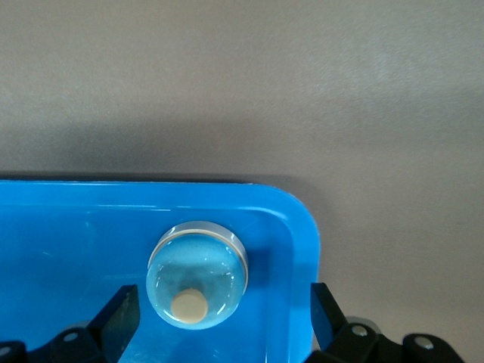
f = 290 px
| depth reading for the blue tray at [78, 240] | 19 cm |
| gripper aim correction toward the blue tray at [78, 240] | 10 cm left; 2 cm up |
